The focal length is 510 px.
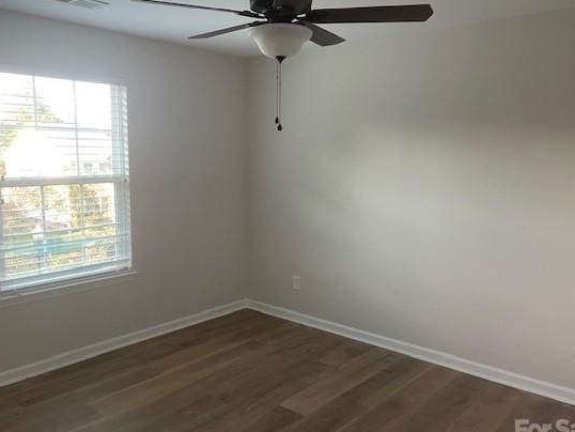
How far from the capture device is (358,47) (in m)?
3.95

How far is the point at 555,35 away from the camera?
308 centimetres

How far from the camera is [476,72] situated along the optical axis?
3.41 meters

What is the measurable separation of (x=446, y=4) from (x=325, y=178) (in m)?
1.68

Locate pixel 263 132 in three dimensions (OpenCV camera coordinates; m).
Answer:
(-0.22, -0.77, 4.69)

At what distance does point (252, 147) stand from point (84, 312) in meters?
2.07

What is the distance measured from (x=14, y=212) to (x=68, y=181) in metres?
0.42

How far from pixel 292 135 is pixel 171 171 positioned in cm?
108

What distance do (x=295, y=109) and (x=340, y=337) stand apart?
1959mm

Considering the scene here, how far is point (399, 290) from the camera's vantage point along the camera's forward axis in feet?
12.9

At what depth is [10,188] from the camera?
129 inches

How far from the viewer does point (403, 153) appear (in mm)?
3804

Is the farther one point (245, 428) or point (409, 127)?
point (409, 127)

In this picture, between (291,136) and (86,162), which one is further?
(291,136)

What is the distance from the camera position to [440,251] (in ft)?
12.1

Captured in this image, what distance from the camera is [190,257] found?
14.6ft

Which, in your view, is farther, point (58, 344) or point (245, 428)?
point (58, 344)

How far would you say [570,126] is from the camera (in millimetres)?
3074

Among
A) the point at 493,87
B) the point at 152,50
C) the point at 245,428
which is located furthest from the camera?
the point at 152,50

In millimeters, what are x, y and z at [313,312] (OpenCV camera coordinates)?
(231, 853, 4506)

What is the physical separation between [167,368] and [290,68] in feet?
8.58

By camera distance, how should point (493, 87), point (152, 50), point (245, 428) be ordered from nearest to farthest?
point (245, 428)
point (493, 87)
point (152, 50)

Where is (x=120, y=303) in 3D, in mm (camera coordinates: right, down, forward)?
(-1301, 677, 3962)
